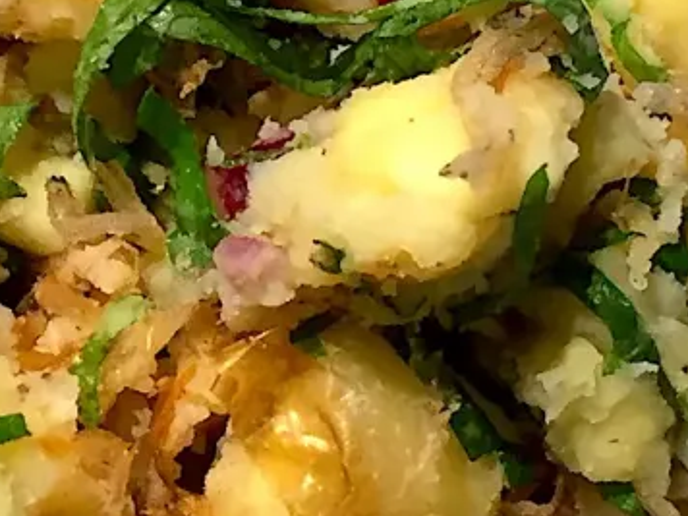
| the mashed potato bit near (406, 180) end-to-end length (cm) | 2.3 |
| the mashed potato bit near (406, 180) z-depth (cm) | 20.7 |
